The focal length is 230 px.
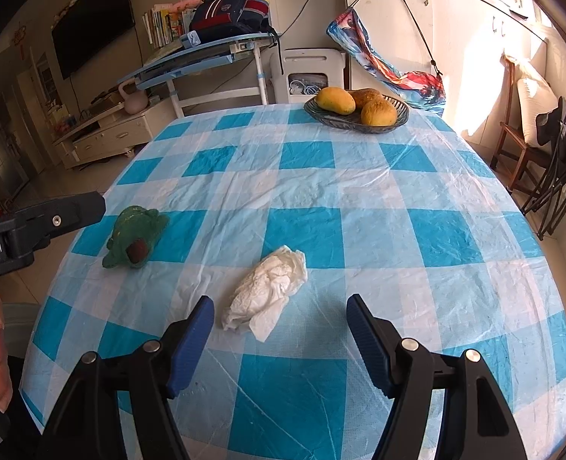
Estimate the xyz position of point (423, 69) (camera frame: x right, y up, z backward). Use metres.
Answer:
(0.642, 0.750, -0.730)

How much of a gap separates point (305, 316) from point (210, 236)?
9.3 centimetres

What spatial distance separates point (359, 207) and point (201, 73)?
155.1cm

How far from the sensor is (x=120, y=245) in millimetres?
144

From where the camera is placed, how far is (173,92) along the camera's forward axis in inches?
44.93

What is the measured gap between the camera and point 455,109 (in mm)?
822

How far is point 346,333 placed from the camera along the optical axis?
112 mm

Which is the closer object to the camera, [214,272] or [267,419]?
[267,419]

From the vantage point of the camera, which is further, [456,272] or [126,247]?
[126,247]

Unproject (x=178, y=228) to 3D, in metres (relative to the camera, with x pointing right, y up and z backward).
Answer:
(-0.087, 0.002, -0.180)

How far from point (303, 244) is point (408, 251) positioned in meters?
0.072

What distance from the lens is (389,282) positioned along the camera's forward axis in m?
0.128

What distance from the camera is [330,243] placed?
154 millimetres

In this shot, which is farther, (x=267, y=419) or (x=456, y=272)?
(x=456, y=272)

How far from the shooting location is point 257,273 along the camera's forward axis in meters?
0.123

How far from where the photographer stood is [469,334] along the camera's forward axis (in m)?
0.093

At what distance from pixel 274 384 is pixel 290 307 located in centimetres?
4.4

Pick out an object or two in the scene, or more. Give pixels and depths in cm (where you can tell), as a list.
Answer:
- table [374,183]: 19.1 cm
- crumpled white tissue [266,289]: 11.7 cm
- woven dish [356,120]
